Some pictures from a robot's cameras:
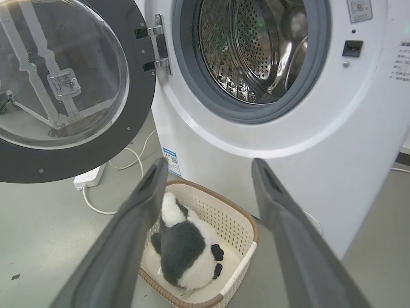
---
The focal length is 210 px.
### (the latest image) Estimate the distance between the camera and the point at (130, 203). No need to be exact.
Around 82 mm.

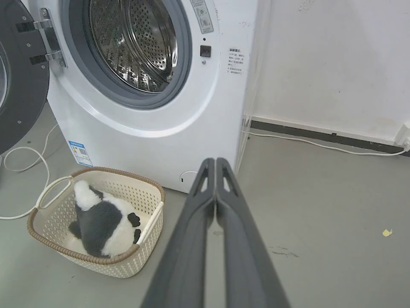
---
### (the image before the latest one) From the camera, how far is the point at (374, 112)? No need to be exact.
Somewhere near 295 mm.

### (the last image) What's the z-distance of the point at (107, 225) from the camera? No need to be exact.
523 mm from the camera.

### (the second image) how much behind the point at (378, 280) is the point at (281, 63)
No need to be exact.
Around 338 mm deeper.

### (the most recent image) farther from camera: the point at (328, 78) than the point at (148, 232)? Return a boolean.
True

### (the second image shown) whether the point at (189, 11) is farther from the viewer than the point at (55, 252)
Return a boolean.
False

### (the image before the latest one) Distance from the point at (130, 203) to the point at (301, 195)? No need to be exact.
Somewhere around 453 mm.

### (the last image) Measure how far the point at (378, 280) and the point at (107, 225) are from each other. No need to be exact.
Somewhere around 724 mm.

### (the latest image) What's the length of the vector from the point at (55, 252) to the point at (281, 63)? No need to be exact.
1032 mm or so.

